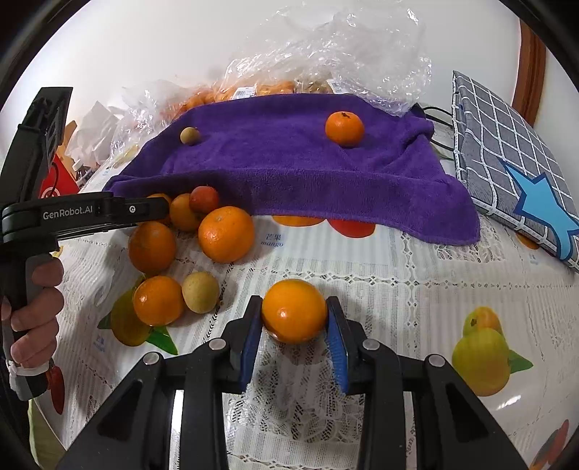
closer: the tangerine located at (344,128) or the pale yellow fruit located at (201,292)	The pale yellow fruit
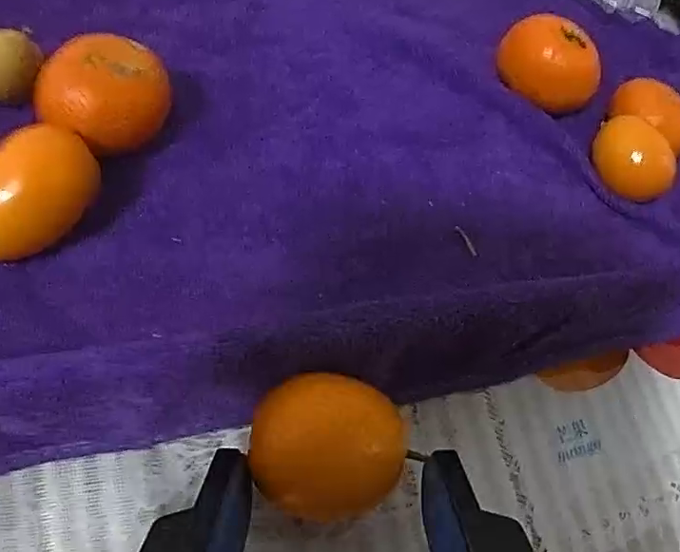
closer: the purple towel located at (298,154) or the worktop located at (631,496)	The worktop
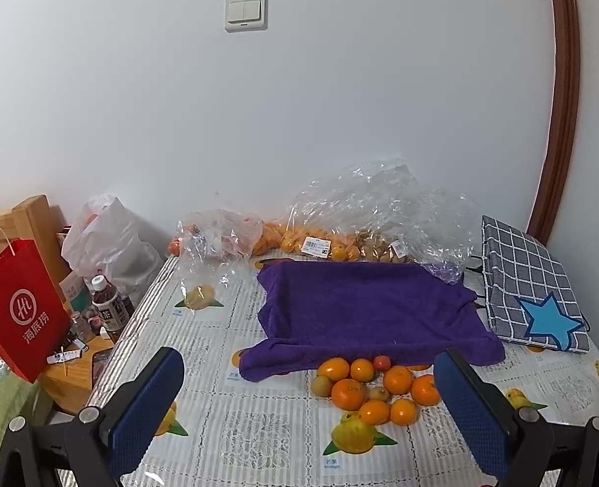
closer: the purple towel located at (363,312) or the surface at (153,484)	The surface at (153,484)
